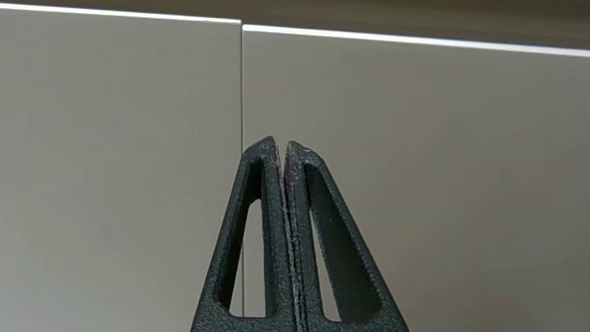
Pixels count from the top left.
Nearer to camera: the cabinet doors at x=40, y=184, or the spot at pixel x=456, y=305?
The cabinet doors at x=40, y=184.
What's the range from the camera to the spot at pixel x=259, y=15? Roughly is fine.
28 centimeters.
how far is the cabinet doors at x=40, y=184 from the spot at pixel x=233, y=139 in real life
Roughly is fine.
15 centimeters.
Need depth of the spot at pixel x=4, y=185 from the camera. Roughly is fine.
37 centimeters.
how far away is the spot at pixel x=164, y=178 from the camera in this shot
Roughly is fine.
35 centimeters.
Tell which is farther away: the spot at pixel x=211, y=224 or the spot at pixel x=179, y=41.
The spot at pixel x=211, y=224.
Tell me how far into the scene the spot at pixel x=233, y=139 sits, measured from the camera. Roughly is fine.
32 centimeters.
